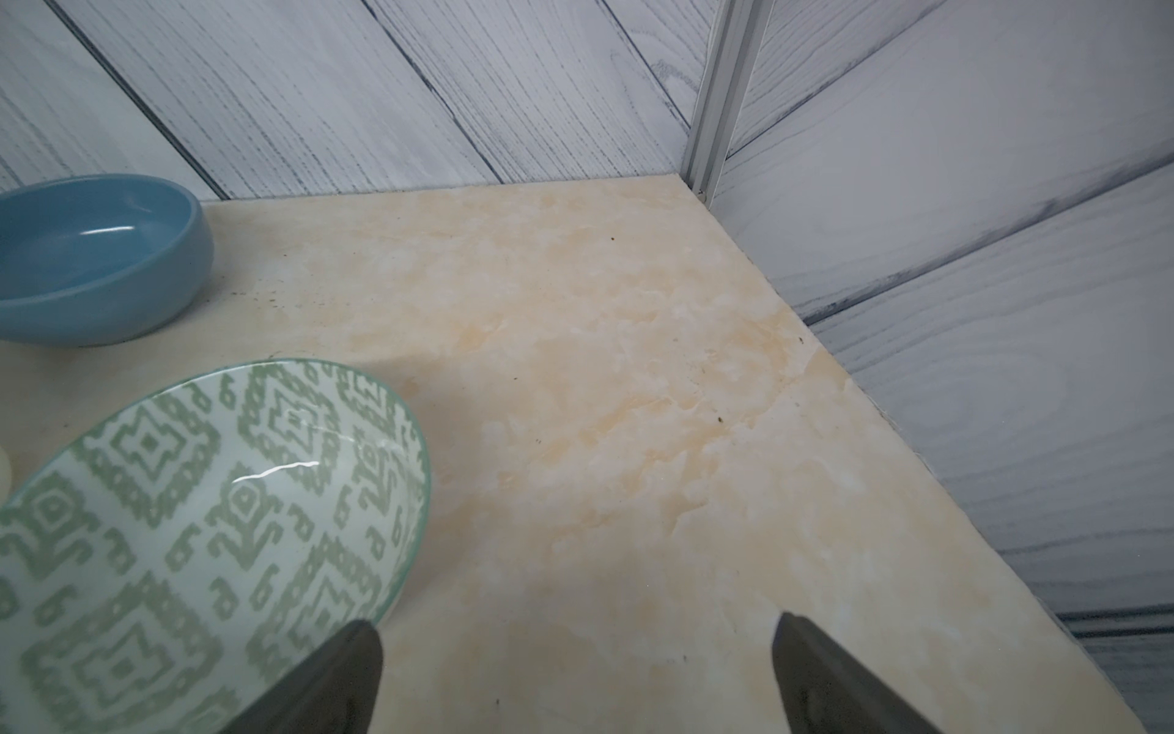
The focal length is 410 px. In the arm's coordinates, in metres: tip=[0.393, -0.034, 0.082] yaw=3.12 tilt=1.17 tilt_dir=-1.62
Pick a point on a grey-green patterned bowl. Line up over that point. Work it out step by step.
Grey-green patterned bowl: pixel (217, 528)
Going straight down, the gripper lands at: (566, 674)
Offset right in the picture ≈ -0.133 m
Offset up in the picture ≈ 0.038 m
Picture right, in the arm's axes = (cos(yaw), sin(yaw)) = (cos(3.12), sin(3.12)) = (-1.000, 0.022)
Picture up, in the arm's axes = (-sin(yaw), cos(yaw)) = (-0.022, -1.000)
Move = offset right · picture right + offset up · picture up = -0.133 · (-1.000, 0.022) + 0.038 · (-0.022, -1.000) = (0.132, -0.041) m
Target = tip + move = (0.393, -0.034) + (0.132, -0.041) = (0.525, -0.075) m
Length of the move = √(0.132² + (-0.041)²) = 0.138 m
Already lined up (within 0.02 m)? 0.138 ≥ 0.02, so no
